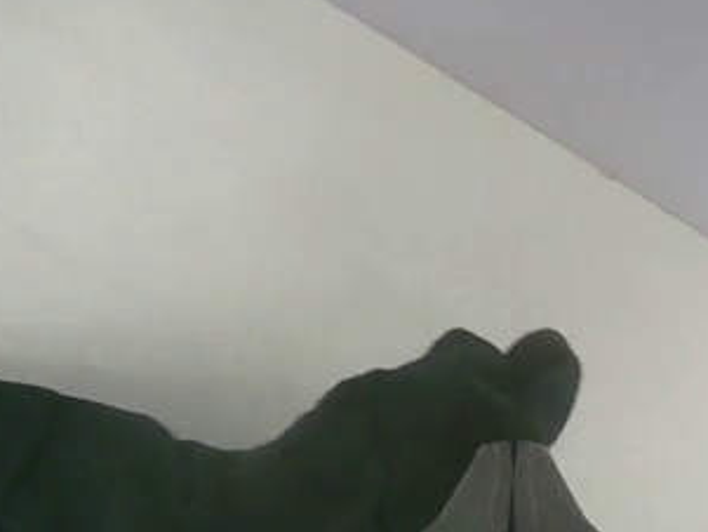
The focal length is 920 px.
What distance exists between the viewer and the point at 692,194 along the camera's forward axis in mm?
632

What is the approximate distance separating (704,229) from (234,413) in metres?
0.359

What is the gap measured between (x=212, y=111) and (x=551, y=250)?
247 mm

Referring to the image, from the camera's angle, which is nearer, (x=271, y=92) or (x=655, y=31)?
(x=655, y=31)

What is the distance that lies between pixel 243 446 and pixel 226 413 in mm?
23

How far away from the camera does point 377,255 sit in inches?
24.56

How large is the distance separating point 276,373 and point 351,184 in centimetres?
14.4

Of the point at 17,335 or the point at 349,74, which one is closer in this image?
the point at 17,335

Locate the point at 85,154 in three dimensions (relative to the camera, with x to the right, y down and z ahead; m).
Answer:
(-0.166, -0.068, 0.628)

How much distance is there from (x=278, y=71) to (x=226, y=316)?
0.186 metres

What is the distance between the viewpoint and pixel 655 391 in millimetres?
609

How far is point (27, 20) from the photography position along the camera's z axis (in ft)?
2.179

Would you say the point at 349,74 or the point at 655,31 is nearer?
the point at 655,31

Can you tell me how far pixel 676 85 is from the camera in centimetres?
56.7

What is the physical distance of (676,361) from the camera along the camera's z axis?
2.033 ft

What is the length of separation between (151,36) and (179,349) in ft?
0.739

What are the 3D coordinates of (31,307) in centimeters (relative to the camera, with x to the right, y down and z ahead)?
(-18.7, 2.6, 58.0)

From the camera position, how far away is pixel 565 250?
2.115 ft

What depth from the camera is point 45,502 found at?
485 mm

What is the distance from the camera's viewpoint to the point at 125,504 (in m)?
0.464

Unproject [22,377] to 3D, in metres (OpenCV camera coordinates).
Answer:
(-0.188, 0.066, 0.561)
